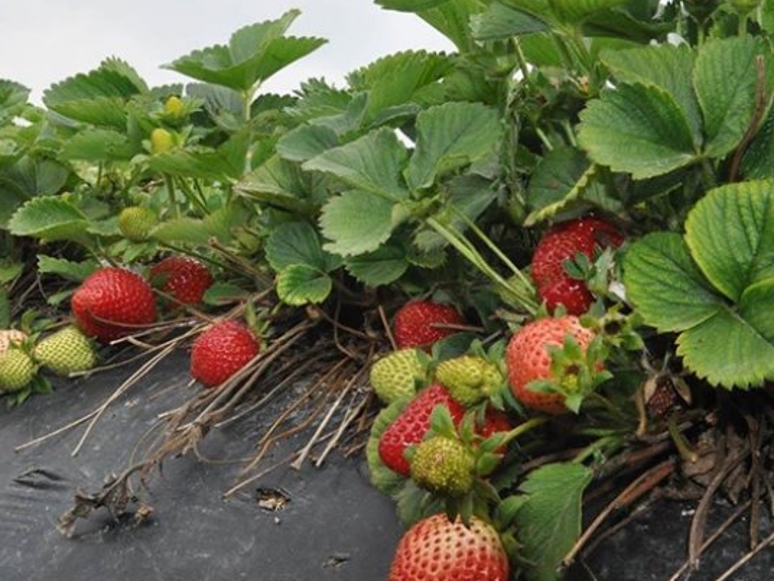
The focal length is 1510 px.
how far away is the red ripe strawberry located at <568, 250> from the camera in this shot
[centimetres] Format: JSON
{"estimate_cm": 65.4}
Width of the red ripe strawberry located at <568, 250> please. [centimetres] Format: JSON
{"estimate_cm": 3.4}
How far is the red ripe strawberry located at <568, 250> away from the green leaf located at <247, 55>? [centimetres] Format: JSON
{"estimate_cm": 30.9}
